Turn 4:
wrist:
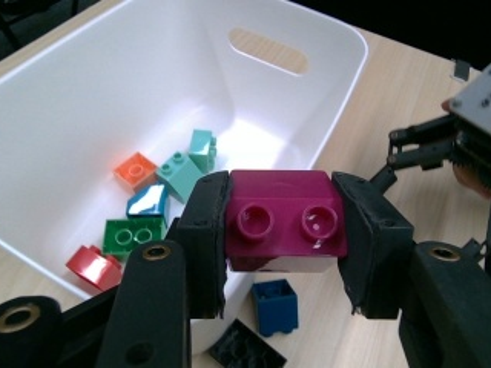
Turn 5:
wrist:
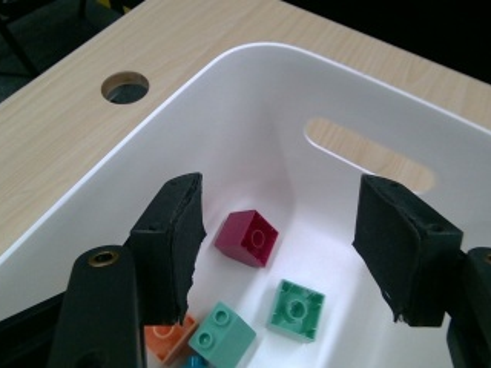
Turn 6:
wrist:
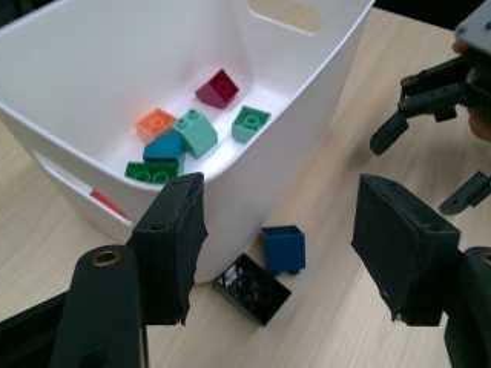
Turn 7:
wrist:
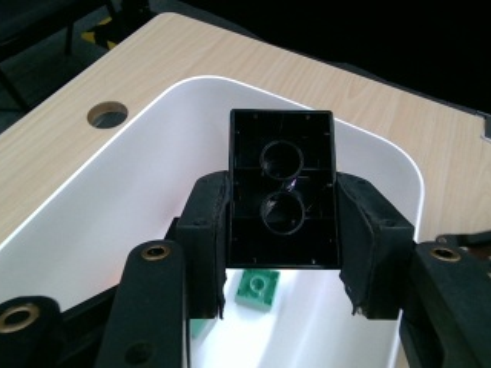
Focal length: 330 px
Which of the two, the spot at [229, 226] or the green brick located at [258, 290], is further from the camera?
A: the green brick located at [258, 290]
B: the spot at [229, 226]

A: the green brick located at [258, 290]

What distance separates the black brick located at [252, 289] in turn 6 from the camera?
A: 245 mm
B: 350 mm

A: 245 mm

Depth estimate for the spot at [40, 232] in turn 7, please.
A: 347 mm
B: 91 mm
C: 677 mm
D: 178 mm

D: 178 mm

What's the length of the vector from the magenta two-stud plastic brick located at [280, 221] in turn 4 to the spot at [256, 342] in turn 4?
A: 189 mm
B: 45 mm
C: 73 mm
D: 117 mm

A: 189 mm

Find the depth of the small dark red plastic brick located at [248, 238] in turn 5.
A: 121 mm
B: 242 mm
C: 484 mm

B: 242 mm

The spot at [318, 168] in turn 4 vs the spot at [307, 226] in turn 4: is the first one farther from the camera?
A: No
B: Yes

B: Yes

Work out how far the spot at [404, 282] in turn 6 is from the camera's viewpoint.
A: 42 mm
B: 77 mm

B: 77 mm

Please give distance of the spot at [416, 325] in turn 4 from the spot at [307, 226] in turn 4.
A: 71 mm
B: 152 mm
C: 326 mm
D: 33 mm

D: 33 mm

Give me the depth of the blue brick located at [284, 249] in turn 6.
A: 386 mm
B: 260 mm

B: 260 mm

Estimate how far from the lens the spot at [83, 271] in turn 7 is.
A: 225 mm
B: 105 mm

A: 225 mm

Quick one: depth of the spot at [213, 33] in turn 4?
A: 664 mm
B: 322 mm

B: 322 mm

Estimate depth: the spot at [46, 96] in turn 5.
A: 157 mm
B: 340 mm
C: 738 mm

B: 340 mm

